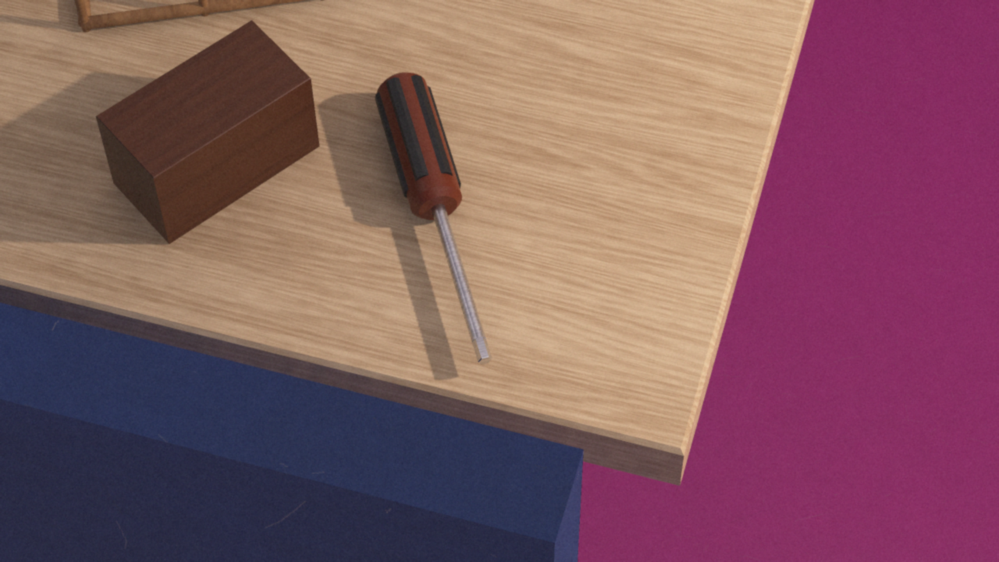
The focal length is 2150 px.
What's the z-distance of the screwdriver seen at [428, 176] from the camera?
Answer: 92.4 cm
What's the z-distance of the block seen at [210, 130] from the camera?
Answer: 90.6 cm
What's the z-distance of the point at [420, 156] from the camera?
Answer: 92.9 cm
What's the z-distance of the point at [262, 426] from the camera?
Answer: 40.2 cm
